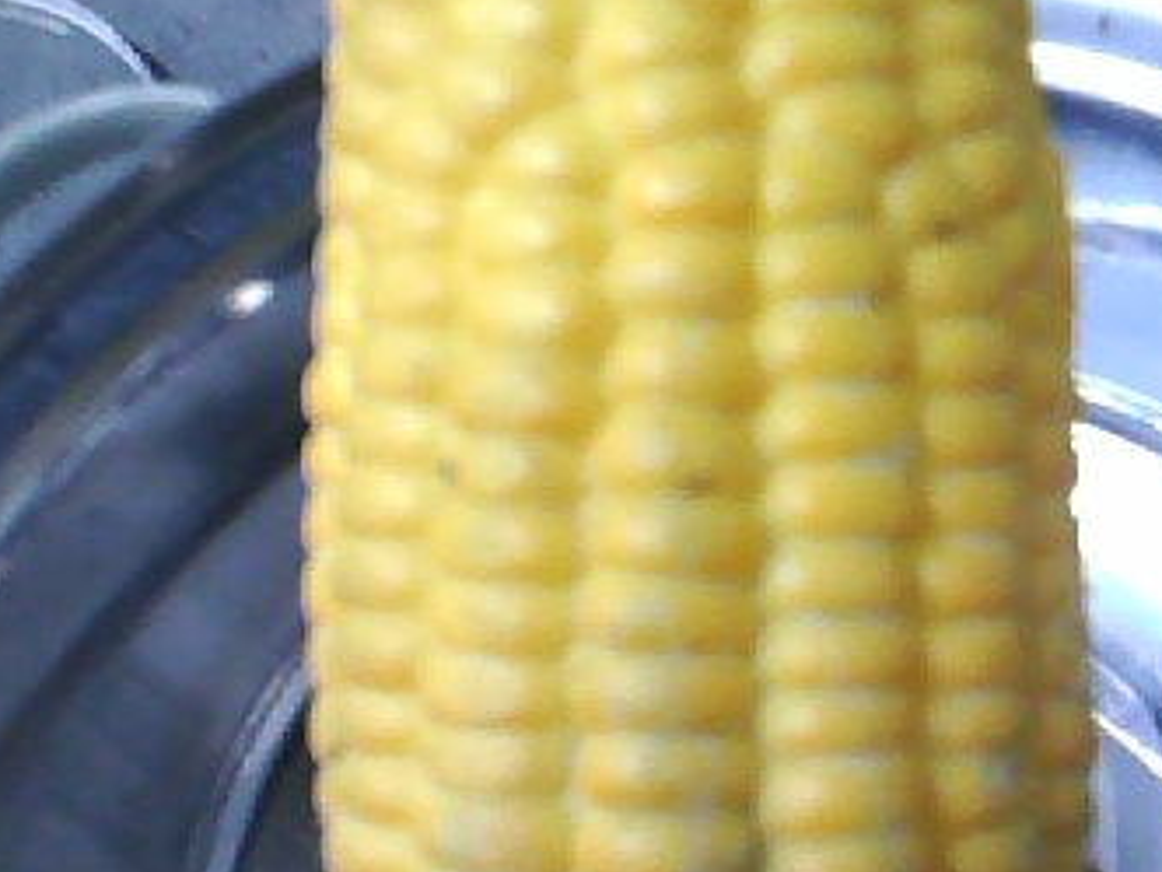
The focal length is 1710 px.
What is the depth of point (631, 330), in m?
0.082
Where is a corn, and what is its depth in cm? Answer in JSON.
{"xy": [698, 586], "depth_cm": 8.2}
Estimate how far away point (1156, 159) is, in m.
0.224
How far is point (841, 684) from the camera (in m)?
0.082
